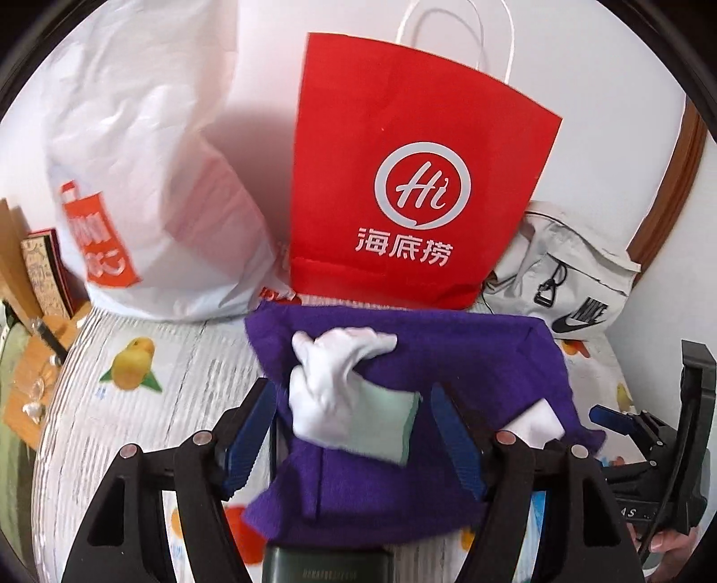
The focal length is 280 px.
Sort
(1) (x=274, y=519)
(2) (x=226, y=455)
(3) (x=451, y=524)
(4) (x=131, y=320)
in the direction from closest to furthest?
(2) (x=226, y=455)
(1) (x=274, y=519)
(3) (x=451, y=524)
(4) (x=131, y=320)

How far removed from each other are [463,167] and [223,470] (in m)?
0.250

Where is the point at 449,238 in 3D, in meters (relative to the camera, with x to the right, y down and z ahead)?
(0.094, -0.071, 0.252)

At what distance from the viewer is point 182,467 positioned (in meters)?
0.057

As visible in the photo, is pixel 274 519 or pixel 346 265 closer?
pixel 274 519

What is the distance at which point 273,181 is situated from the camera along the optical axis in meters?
0.294

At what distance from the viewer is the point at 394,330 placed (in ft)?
0.926

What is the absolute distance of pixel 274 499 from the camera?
145 millimetres

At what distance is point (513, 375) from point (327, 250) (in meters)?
0.262

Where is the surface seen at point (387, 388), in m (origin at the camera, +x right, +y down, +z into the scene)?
(0.032, 0.073, 0.256)

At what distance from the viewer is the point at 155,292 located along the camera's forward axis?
19.5cm

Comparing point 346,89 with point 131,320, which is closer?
point 346,89

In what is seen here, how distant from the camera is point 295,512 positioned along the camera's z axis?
0.151 metres

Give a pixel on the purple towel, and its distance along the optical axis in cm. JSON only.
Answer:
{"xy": [471, 358], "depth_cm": 29.6}

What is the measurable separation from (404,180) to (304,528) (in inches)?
10.90

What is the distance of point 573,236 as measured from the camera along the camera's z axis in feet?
0.837

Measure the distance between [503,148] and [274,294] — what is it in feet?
0.908

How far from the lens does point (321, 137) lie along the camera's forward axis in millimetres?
185
